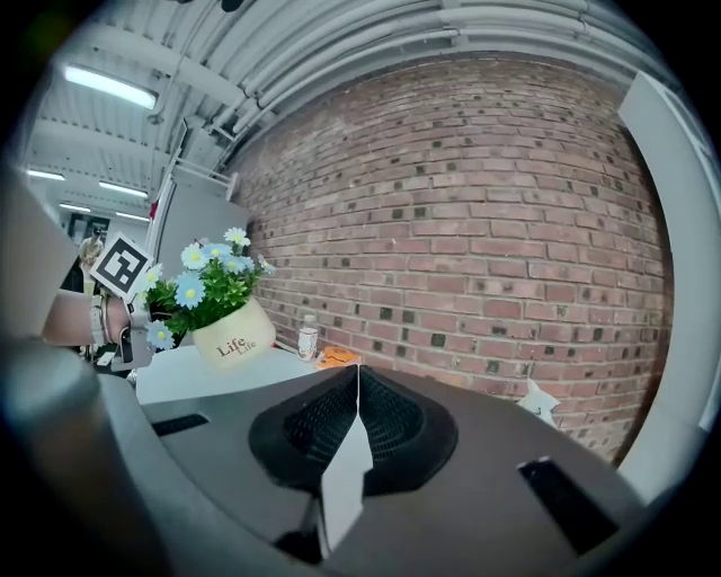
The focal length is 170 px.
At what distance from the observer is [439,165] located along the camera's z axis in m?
0.495

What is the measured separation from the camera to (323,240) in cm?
71.4

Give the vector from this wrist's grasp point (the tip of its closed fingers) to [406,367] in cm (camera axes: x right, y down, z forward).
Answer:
(15.7, 21.4, 41.4)

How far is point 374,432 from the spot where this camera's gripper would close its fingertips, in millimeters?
44

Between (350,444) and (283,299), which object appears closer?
(350,444)

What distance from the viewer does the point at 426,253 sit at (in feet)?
1.691

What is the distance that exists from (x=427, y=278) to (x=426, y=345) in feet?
0.683

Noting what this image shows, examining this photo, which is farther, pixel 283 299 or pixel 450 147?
pixel 283 299

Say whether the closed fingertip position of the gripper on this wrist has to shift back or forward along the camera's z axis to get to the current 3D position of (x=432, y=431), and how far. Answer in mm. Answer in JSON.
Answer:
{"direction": "back", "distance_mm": 59}

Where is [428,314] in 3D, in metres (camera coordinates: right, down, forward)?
(0.210, 0.087, 0.502)

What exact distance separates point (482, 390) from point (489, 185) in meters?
0.638

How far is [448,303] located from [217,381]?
708mm

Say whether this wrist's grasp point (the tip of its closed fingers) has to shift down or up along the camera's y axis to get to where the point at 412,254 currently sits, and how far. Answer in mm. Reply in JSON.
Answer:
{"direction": "up", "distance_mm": 160}

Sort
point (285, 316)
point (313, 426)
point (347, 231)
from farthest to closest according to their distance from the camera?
point (285, 316) > point (347, 231) > point (313, 426)

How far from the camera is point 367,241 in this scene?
613 mm

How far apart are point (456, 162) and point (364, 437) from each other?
82.7cm

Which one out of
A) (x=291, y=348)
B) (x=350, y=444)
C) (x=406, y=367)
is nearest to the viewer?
(x=350, y=444)

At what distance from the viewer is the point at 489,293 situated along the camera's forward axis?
0.422 metres

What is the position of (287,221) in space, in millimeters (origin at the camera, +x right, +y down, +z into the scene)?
(-391, -352, 844)

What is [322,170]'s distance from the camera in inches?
29.56

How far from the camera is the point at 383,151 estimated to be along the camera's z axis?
0.599 meters

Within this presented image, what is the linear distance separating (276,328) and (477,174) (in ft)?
3.591

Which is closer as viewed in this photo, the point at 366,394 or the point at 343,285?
the point at 366,394

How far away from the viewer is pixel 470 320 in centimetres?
44.3

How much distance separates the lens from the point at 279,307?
83.0 cm

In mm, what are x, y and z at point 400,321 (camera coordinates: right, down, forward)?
(130, 114, 542)

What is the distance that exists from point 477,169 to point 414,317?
540 mm
